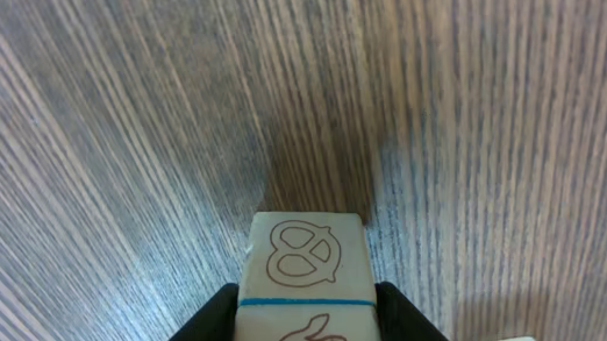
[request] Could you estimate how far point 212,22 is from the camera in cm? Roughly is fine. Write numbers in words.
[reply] eight centimetres
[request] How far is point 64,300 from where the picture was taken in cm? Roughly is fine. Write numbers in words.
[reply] twelve centimetres
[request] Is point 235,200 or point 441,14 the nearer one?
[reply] point 441,14
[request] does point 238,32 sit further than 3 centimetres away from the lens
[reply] yes
